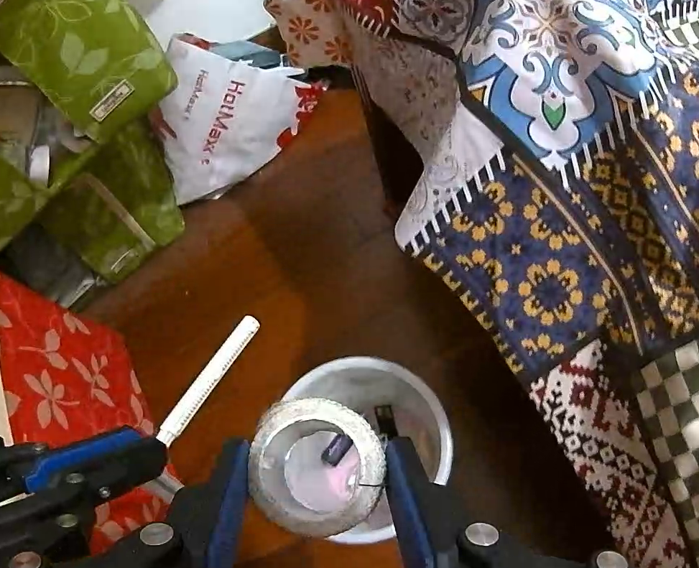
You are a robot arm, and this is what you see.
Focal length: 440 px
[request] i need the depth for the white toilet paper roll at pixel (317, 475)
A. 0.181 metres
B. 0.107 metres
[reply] B.
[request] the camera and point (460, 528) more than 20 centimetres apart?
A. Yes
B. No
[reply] B.
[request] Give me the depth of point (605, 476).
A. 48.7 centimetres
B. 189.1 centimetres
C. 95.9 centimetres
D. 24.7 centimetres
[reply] D.
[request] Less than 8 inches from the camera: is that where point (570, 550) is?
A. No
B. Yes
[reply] A.
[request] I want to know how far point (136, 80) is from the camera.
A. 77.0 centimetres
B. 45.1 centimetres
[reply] B.
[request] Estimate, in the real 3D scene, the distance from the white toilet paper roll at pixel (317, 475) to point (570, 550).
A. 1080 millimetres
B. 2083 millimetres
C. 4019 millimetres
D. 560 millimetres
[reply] D.
